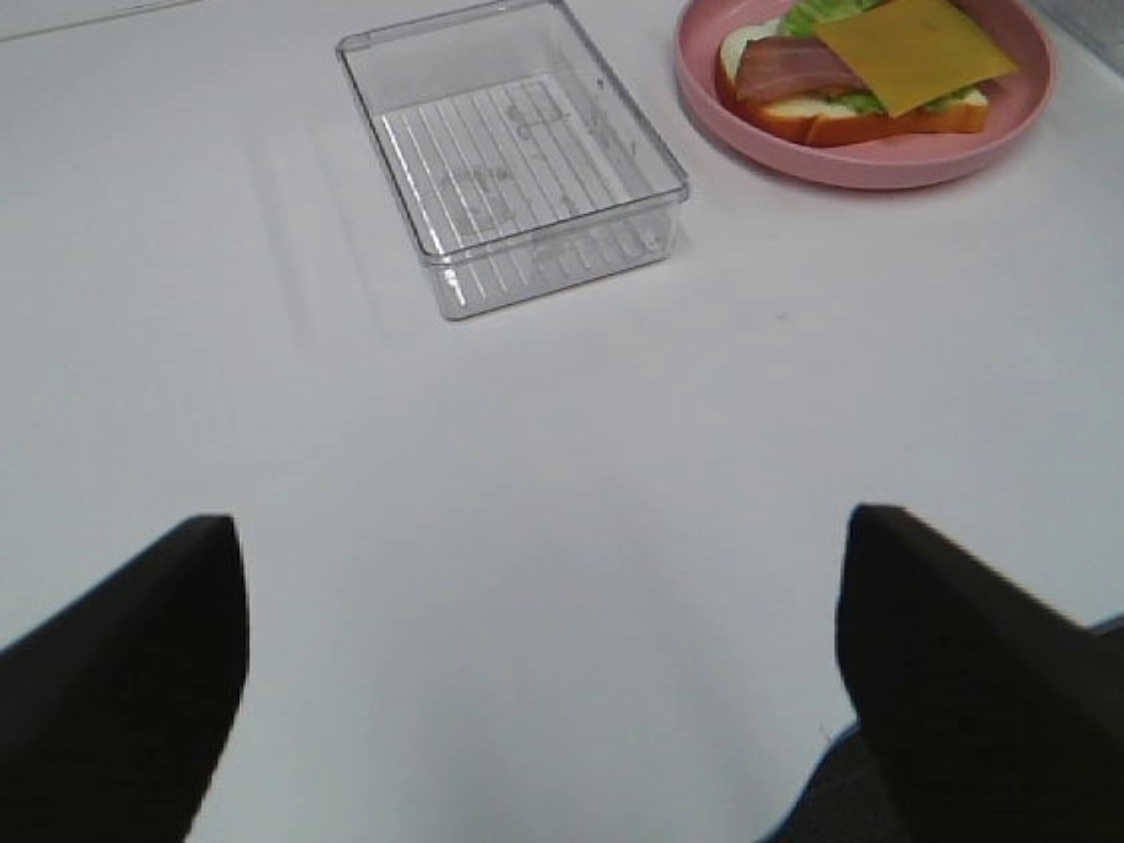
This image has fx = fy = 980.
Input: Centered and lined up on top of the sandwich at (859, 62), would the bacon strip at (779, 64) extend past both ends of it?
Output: no
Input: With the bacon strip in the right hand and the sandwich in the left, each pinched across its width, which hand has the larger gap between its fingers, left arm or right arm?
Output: left arm
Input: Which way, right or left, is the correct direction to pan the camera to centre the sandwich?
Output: right
